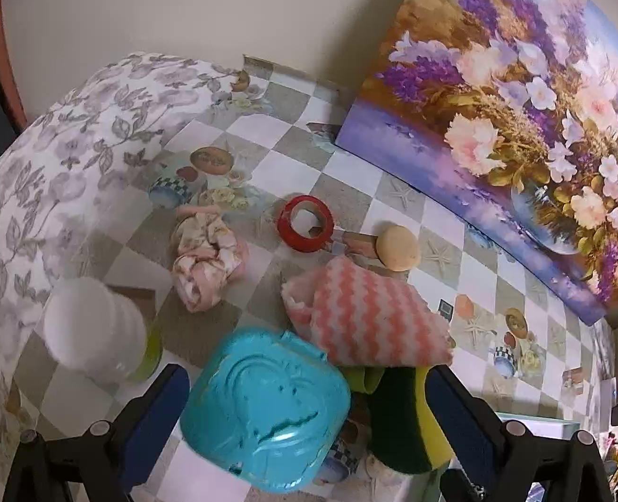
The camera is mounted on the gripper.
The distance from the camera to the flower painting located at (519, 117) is 249 mm.
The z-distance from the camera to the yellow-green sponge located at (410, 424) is 162 mm.
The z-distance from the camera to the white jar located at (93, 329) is 114 mm.
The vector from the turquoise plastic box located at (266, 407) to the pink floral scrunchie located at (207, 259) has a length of 137 mm.
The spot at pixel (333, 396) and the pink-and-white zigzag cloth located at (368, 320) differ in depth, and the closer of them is the spot at pixel (333, 396).
